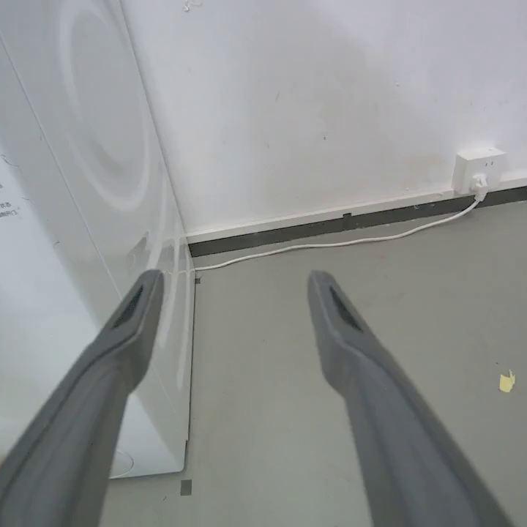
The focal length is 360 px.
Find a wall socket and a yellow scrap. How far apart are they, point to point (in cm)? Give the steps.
Wall socket: at (481, 168), depth: about 79.3 cm
Yellow scrap: at (506, 381), depth: about 53.6 cm
Difference in the image plane: about 41.8 cm
Depth difference = 79.3 - 53.6 = 25.7 cm
Straight-line distance = sqrt(difference in the image plane^2 + depth difference^2) = sqrt(41.8^2 + 25.7^2) = 49.1 cm
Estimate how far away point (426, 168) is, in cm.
81.1
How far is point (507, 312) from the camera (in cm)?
63.3
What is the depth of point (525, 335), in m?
0.590
